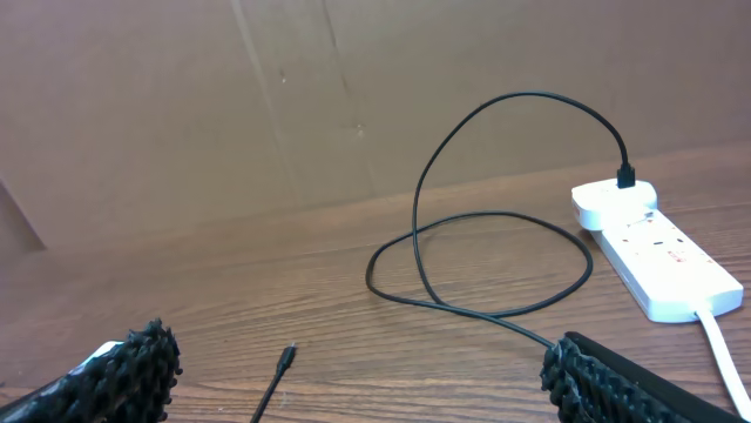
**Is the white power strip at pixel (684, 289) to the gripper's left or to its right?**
Right

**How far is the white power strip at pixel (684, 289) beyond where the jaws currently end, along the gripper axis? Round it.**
16 centimeters

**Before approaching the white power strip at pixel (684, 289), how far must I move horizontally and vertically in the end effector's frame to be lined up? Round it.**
Right by 23 centimeters, down by 10 centimeters

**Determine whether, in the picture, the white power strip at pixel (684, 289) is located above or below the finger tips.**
Above

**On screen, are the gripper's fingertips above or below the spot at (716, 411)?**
Above

